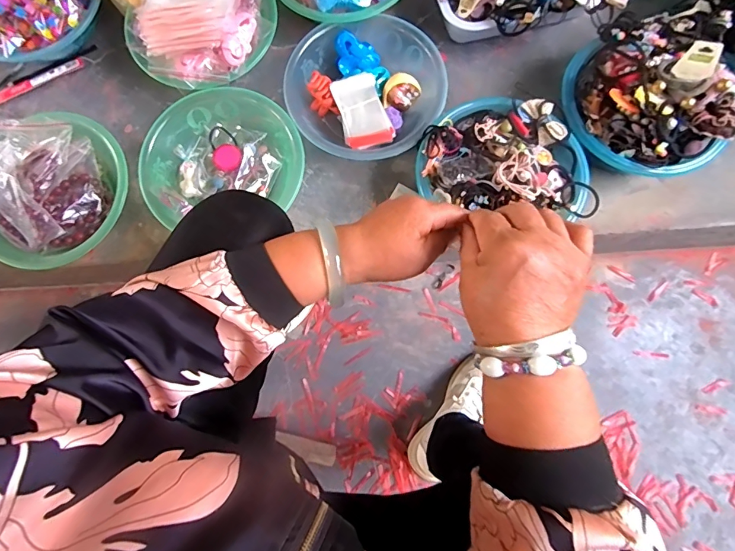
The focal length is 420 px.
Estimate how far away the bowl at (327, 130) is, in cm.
66.3
